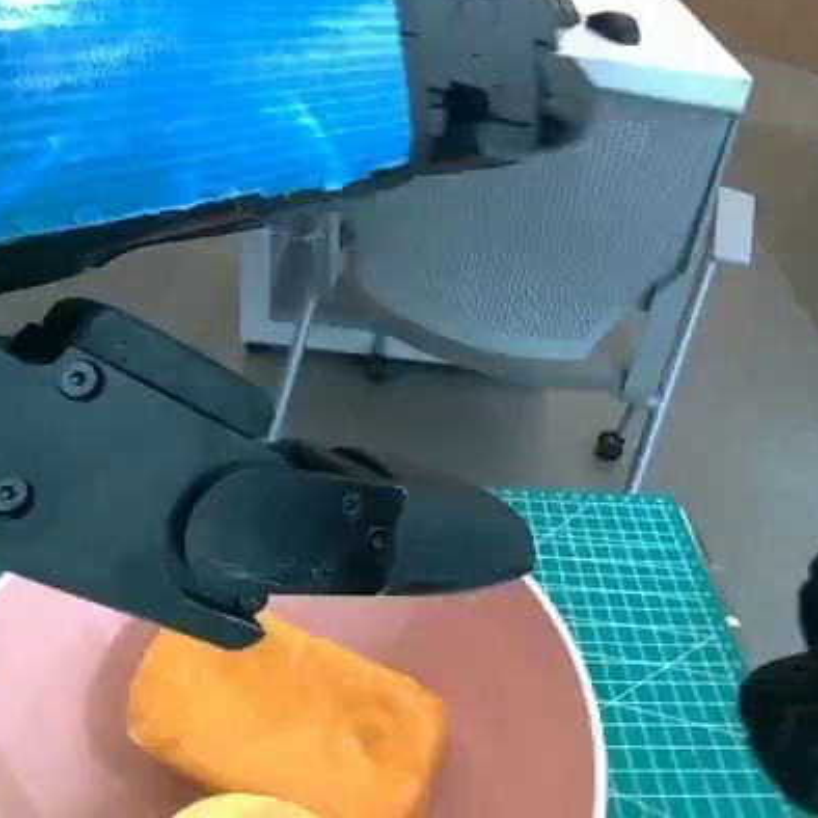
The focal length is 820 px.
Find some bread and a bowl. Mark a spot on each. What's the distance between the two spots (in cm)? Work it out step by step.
Bread: at (289, 721), depth ≈ 27.7 cm
Bowl: at (532, 696), depth ≈ 27.2 cm
Offset in the image plane ≈ 8.3 cm
Depth offset = 27.7 - 27.2 = 0.5 cm
Straight-line distance = √(offset in the image plane² + depth offset²) = √(8.3² + 0.5²) = 8.3 cm
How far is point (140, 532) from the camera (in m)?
0.102
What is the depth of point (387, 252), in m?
0.993
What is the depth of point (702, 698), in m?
0.366
